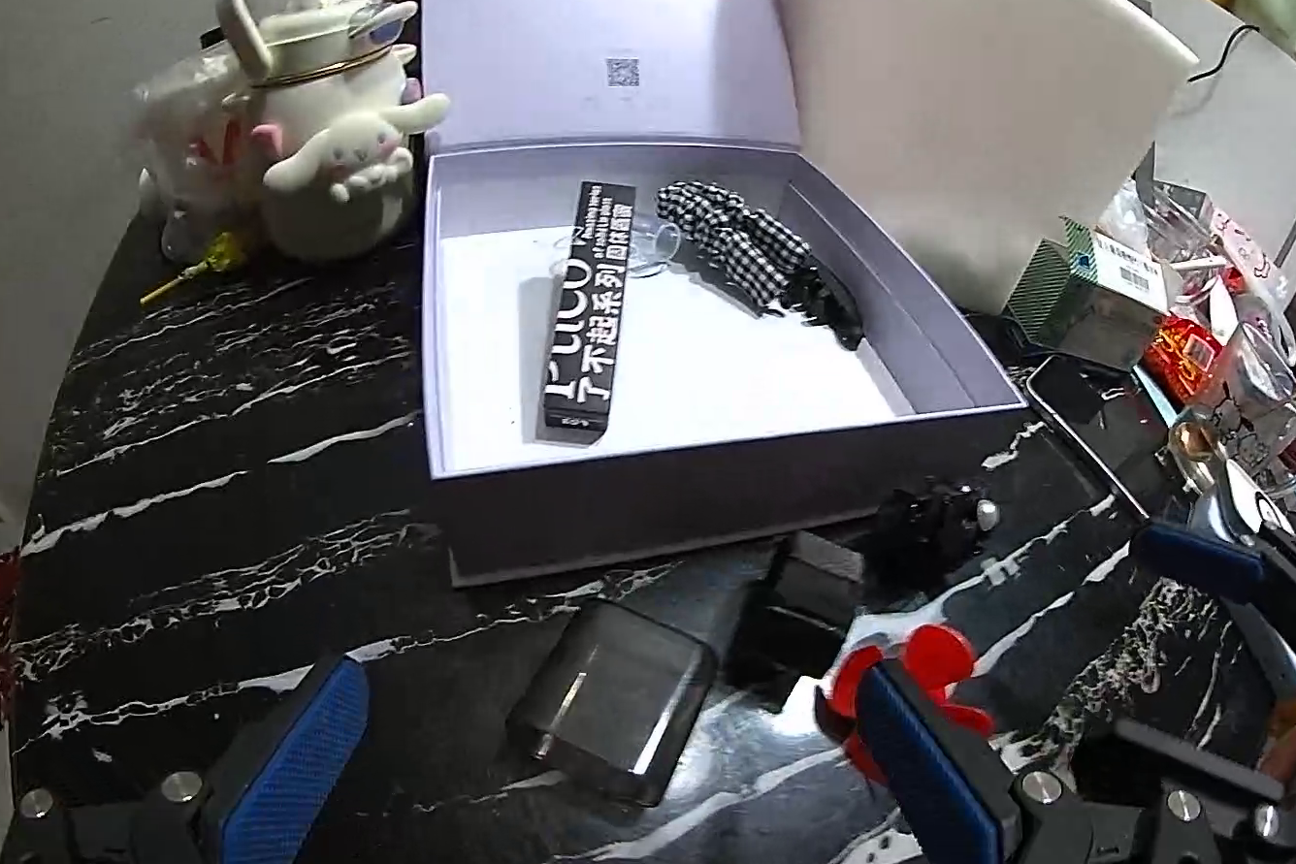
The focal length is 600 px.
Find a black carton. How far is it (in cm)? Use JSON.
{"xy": [585, 317], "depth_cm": 23.1}
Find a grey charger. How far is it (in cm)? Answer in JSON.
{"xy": [614, 710], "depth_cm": 14.2}
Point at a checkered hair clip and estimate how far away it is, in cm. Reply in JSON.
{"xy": [745, 249], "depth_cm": 28.2}
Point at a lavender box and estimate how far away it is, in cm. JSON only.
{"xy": [706, 375], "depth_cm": 26.4}
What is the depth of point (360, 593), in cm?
19.3
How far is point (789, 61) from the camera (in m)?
0.29
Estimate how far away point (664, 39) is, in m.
0.28
